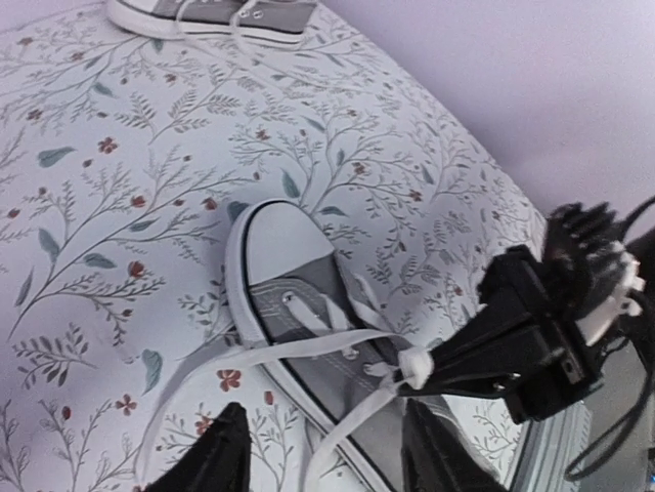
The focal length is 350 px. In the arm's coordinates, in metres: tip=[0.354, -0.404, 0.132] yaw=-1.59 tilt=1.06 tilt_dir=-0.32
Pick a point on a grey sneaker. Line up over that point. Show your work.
Grey sneaker: at (292, 292)
Where the gripper would land: (228, 421)
Gap right in the picture ≈ 0.023 m
Gap up in the picture ≈ 0.077 m
Picture right, in the arm's axes = (cos(yaw), sin(yaw)) = (cos(-1.59), sin(-1.59)) = (-0.019, -1.000)
Picture up, in the arm's axes = (-sin(yaw), cos(yaw)) = (1.000, -0.019)
Move = gap right × picture right + gap up × picture up = 0.023 × (-0.019, -1.000) + 0.077 × (1.000, -0.019) = (0.077, -0.024) m
New position = tip + move = (0.354, -0.404) + (0.077, -0.024) = (0.431, -0.428) m
Length of the move = √(0.077² + (-0.024)²) = 0.081 m
Lined up before moving (within 0.02 m)? 0.081 ≥ 0.02, so no
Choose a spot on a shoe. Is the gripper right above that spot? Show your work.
Shoe: at (276, 21)
Where the gripper would land: (228, 421)
Gap right in the picture ≈ -0.021 m, after correcting for the viewing angle (in raw pixels, the point is right of the landing spot)
Gap up in the picture ≈ 0.415 m
Picture right, in the arm's axes = (cos(yaw), sin(yaw)) = (cos(-1.59), sin(-1.59)) = (-0.019, -1.000)
Picture up, in the arm's axes = (-sin(yaw), cos(yaw)) = (1.000, -0.019)
Move = gap right × picture right + gap up × picture up = -0.021 × (-0.019, -1.000) + 0.415 × (1.000, -0.019) = (0.415, 0.013) m
New position = tip + move = (0.354, -0.404) + (0.415, 0.013) = (0.769, -0.391) m
Length of the move = √(0.415² + 0.013²) = 0.415 m
Lined up (within 0.02 m)? 0.415 ≥ 0.02, so no
